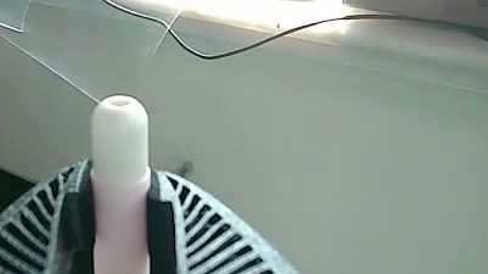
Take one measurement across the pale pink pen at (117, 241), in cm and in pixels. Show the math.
Actual size ≈ 1.3 cm
Opposite edges: (95, 241), (146, 241)
Apparent size = 146 - 95 = 51 px
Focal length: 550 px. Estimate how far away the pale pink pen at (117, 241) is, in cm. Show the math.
Depth = focal length × actual size / apparent size = 550 × 1.3 / 51 = 14.0 cm
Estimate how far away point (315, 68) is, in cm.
42.3
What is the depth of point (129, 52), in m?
0.526
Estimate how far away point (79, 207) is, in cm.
12.3
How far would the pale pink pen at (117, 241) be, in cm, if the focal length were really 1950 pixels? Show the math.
Depth = focal length × actual size / apparent size = 1950 × 1.3 / 51 = 49.7 cm
